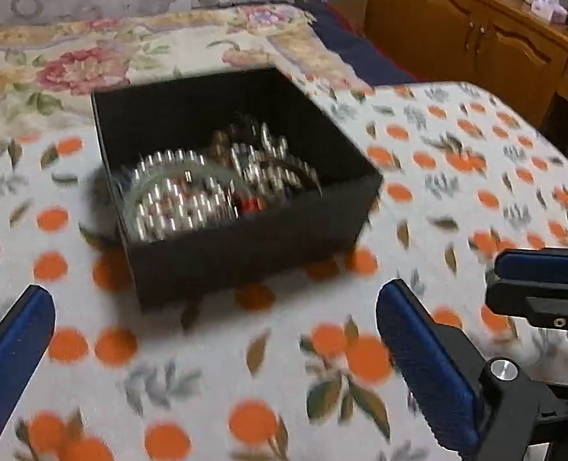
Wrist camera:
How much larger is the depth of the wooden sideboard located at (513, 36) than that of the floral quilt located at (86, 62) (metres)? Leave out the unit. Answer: 0.226
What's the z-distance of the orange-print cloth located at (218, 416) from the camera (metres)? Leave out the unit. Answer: 0.164
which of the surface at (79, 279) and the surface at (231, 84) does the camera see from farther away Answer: surface at (231, 84)
